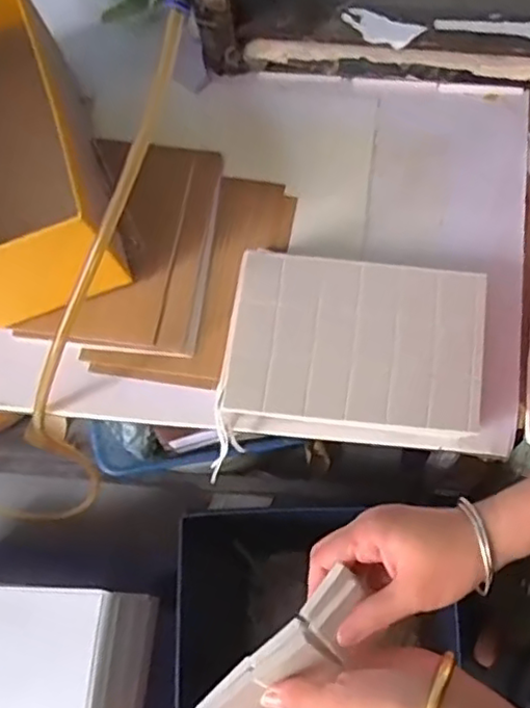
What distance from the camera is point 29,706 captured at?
916 millimetres

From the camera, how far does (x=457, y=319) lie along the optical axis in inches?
24.91

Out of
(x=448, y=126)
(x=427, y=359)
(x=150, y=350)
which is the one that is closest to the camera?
(x=427, y=359)

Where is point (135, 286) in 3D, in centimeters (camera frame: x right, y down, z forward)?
(-12.6, -6.3, 71.9)

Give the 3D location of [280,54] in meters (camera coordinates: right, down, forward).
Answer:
(0.023, -0.312, 0.773)

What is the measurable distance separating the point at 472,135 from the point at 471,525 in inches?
20.68

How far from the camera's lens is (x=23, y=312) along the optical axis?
69.5 centimetres

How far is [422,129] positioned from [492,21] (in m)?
0.122

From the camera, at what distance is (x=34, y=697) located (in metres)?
0.920

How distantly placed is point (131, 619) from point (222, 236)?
686 mm

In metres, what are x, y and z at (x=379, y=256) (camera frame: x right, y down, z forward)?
(0.125, -0.101, 0.719)

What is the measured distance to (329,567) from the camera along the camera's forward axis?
1.282 ft

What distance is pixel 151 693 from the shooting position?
3.608 feet

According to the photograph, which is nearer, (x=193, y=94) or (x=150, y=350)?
(x=150, y=350)

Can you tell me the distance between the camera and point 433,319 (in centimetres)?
63.6

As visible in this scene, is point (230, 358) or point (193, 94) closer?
point (230, 358)

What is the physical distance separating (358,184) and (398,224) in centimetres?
6.5

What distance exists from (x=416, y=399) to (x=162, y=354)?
259mm

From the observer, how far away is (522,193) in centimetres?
72.2

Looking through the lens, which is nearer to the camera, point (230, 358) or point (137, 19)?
point (230, 358)

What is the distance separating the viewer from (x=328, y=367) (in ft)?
2.064

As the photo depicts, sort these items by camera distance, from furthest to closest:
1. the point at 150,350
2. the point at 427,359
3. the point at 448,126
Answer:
the point at 448,126
the point at 150,350
the point at 427,359

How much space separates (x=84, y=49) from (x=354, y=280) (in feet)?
1.362
